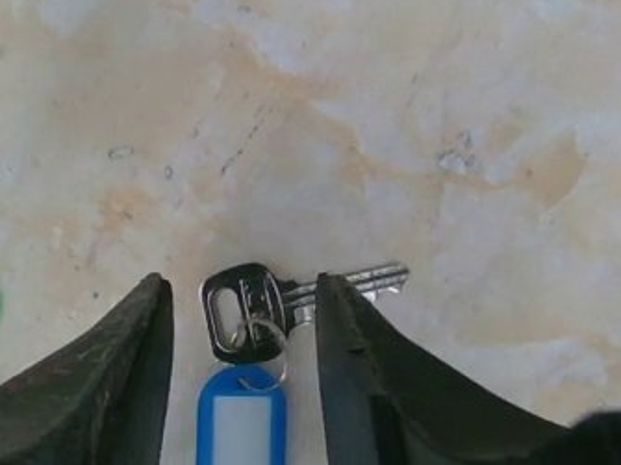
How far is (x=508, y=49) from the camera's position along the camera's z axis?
194mm

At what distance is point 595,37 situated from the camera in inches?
7.75

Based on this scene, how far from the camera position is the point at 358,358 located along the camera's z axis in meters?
0.099

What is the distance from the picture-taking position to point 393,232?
0.622 feet

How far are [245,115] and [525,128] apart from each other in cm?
7.4

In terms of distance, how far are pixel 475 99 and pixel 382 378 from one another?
0.120 meters

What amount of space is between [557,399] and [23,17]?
0.170m

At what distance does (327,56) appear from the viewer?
0.621ft

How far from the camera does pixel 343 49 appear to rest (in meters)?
0.190

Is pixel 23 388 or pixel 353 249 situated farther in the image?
pixel 353 249

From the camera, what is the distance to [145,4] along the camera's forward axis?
185mm

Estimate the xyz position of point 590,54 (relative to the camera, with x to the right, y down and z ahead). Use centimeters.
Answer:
(7.5, -4.8, 19.7)

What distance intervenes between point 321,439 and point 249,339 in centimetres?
3.1

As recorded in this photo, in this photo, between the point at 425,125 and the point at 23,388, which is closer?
the point at 23,388

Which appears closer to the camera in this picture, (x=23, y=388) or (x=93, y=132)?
(x=23, y=388)

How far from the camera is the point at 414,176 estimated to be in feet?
0.625

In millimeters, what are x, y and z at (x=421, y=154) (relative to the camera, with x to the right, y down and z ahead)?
(29, -20, 191)

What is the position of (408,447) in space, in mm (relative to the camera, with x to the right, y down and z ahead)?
(9, 19, 67)

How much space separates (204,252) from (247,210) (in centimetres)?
1.5

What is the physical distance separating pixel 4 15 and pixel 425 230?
0.402 feet

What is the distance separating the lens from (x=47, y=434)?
0.227 feet
